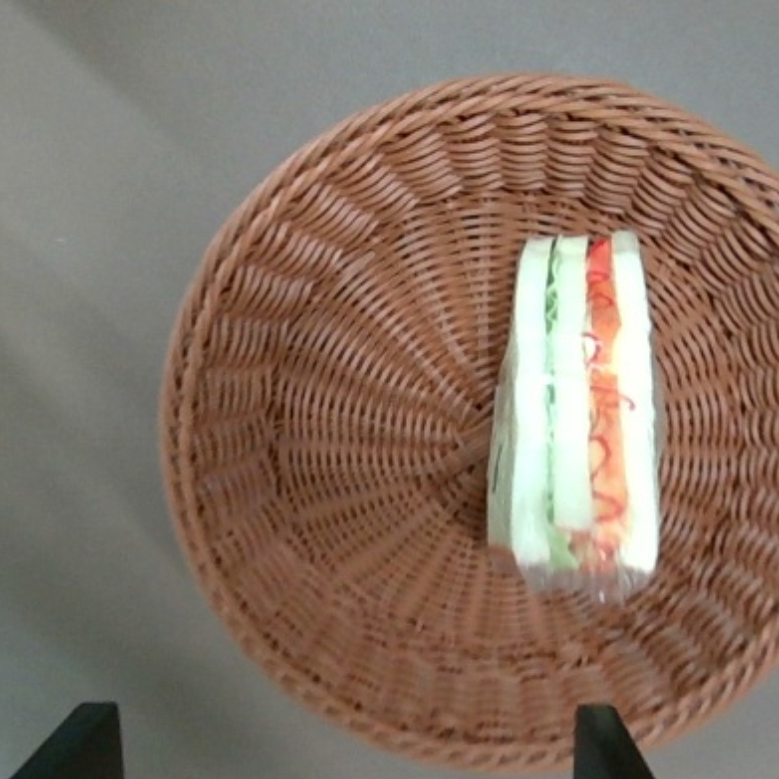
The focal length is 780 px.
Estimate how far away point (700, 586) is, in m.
0.359
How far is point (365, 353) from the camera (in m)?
0.358
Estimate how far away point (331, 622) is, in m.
0.374
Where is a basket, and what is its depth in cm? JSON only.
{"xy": [307, 419], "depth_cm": 36.6}
